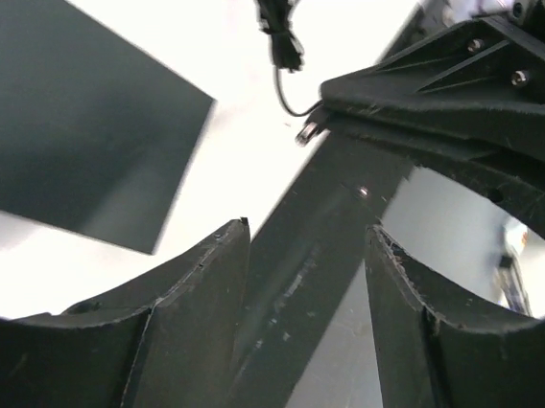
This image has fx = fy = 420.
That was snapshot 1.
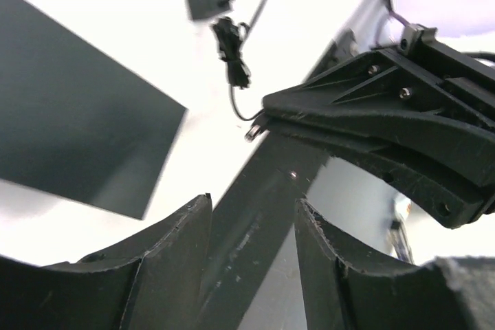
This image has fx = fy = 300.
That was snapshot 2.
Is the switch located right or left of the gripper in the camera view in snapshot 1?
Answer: left
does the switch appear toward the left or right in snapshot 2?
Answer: left
